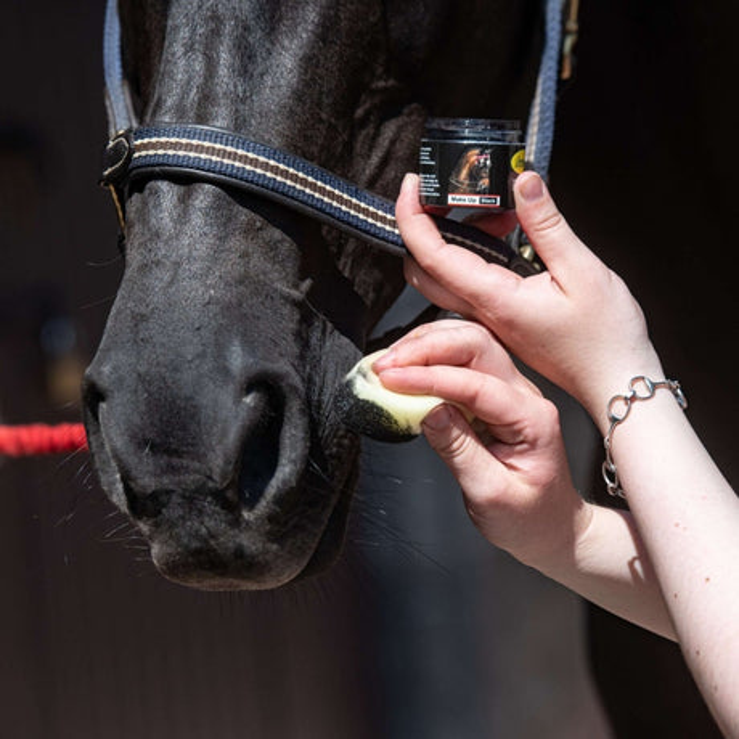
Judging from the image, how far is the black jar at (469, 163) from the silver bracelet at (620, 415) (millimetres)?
approximately 200 mm
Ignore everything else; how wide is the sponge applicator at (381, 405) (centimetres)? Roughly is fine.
approximately 5 cm
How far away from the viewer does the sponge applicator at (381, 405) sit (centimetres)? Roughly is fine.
approximately 90 cm
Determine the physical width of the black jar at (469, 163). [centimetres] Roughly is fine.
approximately 6 cm
